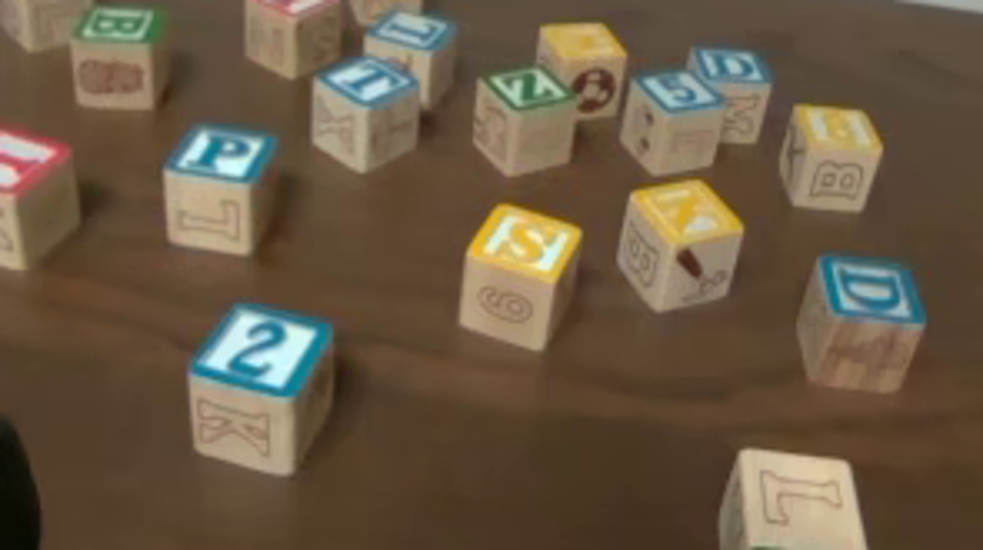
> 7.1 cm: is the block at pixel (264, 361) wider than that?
nope
